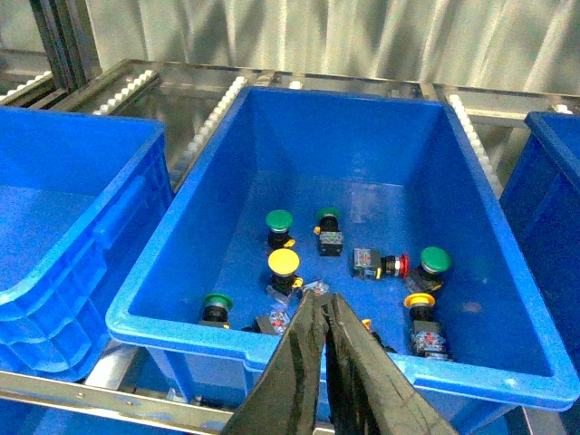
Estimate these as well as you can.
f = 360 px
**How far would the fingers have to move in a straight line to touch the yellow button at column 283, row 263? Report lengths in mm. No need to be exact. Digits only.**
349

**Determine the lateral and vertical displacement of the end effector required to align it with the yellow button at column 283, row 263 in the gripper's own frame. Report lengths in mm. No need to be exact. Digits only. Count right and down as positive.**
[-16, 200]

